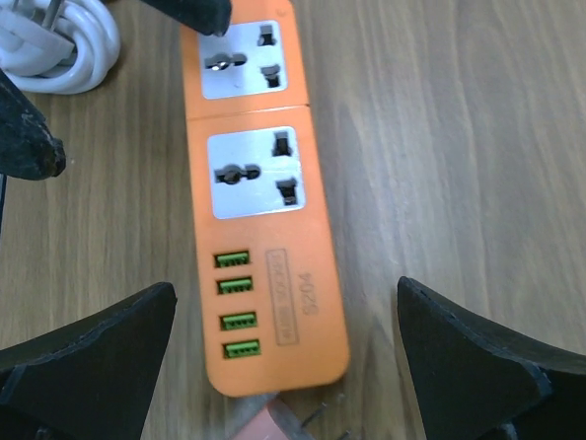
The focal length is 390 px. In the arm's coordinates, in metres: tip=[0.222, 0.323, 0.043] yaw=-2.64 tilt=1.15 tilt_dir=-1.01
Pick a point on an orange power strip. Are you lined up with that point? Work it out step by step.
Orange power strip: pixel (272, 311)
Where the gripper would land if lowered straight down: (284, 290)
Offset right in the image ≈ -0.001 m
Offset up in the image ≈ -0.008 m
Image right, in the arm's axes = (cos(yaw), sin(yaw)) = (cos(-2.64), sin(-2.64)) = (-0.877, -0.481)
Image up, in the arm's axes = (-sin(yaw), cos(yaw)) = (0.481, -0.877)
Move = offset right × image right + offset up × image up = -0.001 × (-0.877, -0.481) + (-0.008) × (0.481, -0.877) = (-0.003, 0.007) m
Target = tip + move = (0.222, 0.323) + (-0.003, 0.007) = (0.219, 0.330) m
Length of the move = √((-0.003)² + 0.007²) = 0.008 m
Lined up (within 0.02 m)? 0.008 < 0.02, so yes
